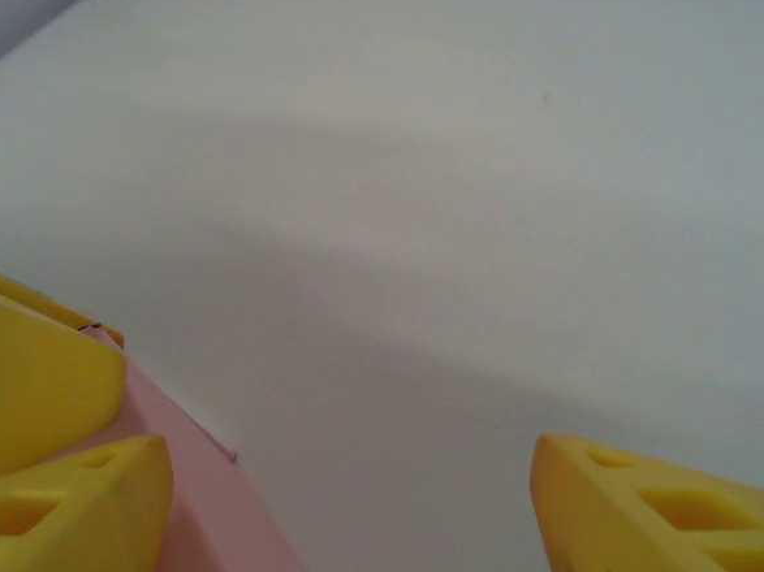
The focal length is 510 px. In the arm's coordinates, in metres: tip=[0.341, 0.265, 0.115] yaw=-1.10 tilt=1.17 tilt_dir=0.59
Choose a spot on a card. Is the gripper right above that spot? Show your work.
Card: at (212, 523)
Spot straight below the gripper: (439, 556)
Error right in the picture ≈ -0.084 m
Error up in the picture ≈ 0.014 m
Picture right, in the arm's axes = (cos(yaw), sin(yaw)) = (cos(-1.10), sin(-1.10)) = (0.454, -0.891)
Picture up, in the arm's axes = (-sin(yaw), cos(yaw)) = (0.891, 0.454)
Move = error right * picture right + error up * picture up = -0.084 * (0.454, -0.891) + 0.014 * (0.891, 0.454) = (-0.026, 0.081) m
New position = tip + move = (0.341, 0.265) + (-0.026, 0.081) = (0.315, 0.346) m
Distance to move = sqrt((-0.026)^2 + 0.081^2) = 0.085 m
Lined up (within 0.02 m)? 0.085 >= 0.02, so no
